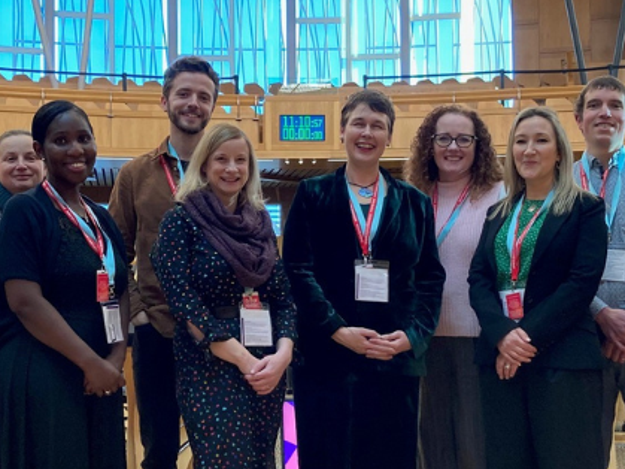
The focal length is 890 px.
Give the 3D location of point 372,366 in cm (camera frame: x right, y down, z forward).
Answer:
(15, 33, 222)

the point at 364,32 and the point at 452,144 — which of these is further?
the point at 364,32

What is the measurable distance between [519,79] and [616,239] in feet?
36.9

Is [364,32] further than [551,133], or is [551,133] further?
[364,32]

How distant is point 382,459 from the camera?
2.21 meters

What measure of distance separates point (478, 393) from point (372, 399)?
386 millimetres

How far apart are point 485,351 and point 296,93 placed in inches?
344

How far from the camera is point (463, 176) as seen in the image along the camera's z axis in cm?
260

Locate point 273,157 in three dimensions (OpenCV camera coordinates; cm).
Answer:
(-44, -88, 1021)

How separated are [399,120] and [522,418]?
28.0ft

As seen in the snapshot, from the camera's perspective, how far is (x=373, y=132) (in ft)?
7.71

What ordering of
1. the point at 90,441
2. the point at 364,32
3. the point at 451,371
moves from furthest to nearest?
the point at 364,32 > the point at 451,371 > the point at 90,441

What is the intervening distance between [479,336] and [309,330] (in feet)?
1.48

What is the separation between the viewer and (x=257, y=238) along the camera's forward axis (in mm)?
2130

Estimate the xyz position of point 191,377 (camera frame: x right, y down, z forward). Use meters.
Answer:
(-0.28, 0.34, 2.09)

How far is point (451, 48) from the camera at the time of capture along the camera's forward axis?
13745 mm

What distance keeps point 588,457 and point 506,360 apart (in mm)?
301

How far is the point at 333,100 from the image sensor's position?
407 inches

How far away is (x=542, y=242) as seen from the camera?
224 cm

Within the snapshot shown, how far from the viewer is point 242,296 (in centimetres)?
211

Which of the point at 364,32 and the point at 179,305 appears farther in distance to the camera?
the point at 364,32

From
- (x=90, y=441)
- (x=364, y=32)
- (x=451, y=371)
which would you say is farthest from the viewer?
(x=364, y=32)

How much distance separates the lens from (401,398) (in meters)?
2.24
